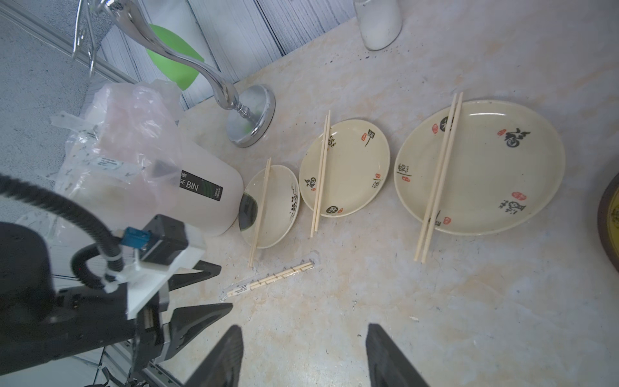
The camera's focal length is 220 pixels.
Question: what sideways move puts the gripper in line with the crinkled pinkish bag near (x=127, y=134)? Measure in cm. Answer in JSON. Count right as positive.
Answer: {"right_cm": -22.4}

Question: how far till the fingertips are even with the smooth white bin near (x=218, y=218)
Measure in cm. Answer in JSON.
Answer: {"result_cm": 30.9}

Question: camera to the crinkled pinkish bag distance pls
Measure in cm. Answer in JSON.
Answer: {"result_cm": 27.0}

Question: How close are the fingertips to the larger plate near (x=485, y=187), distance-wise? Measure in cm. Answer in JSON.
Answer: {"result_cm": 25.3}

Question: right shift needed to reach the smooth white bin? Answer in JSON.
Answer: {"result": false}

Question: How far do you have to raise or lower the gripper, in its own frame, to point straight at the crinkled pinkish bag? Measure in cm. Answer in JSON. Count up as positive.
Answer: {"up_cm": 4.2}

